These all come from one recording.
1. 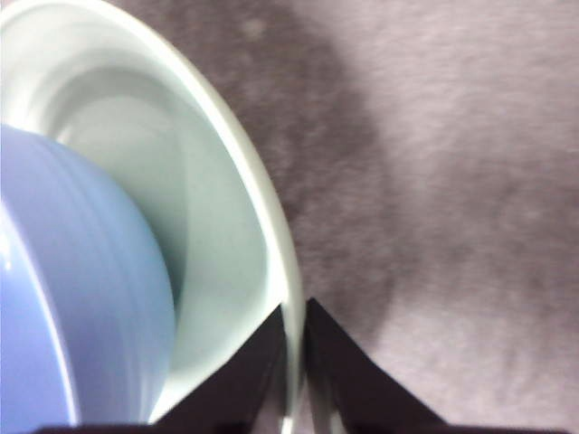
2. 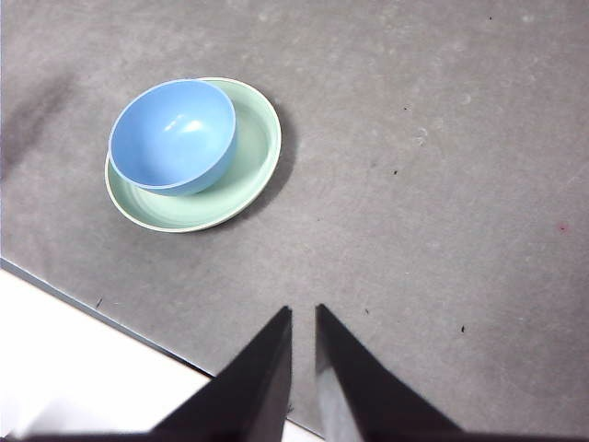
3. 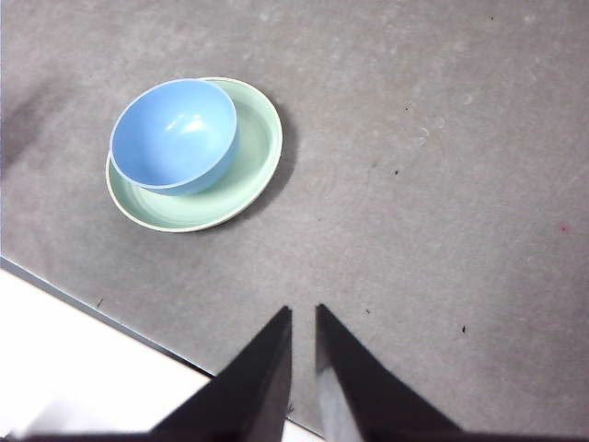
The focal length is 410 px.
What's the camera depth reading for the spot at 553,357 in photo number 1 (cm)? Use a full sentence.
From where the picture was taken, the spot at 553,357 in photo number 1 is about 10.7 centimeters away.

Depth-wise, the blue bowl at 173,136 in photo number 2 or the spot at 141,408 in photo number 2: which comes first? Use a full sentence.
Comparing the blue bowl at 173,136 in photo number 2 with the spot at 141,408 in photo number 2, the nearer to the camera is the spot at 141,408 in photo number 2.

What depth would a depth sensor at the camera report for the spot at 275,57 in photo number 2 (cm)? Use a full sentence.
The spot at 275,57 in photo number 2 sits 52.5 centimeters from the camera.

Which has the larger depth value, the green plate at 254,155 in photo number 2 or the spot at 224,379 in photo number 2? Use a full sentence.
Checking the green plate at 254,155 in photo number 2 against the spot at 224,379 in photo number 2, the farther from the camera turns out to be the green plate at 254,155 in photo number 2.

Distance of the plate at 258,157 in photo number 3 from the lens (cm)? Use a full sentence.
Looking through the camera, the plate at 258,157 in photo number 3 is about 45.2 centimeters away.

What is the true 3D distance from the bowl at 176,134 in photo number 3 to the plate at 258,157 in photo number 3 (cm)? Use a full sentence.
distance from the bowl at 176,134 in photo number 3 to the plate at 258,157 in photo number 3 is roughly 10.1 centimeters

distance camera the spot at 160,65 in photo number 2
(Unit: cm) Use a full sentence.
The camera sees the spot at 160,65 in photo number 2 at a depth of 55.0 centimeters.

